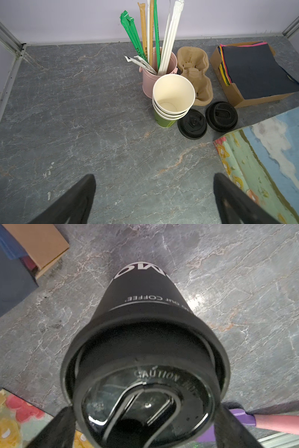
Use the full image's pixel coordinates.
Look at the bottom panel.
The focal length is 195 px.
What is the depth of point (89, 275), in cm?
18.9
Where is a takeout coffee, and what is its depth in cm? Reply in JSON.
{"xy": [142, 308], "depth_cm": 8.5}
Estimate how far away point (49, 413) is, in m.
0.286
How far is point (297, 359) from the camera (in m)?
0.252
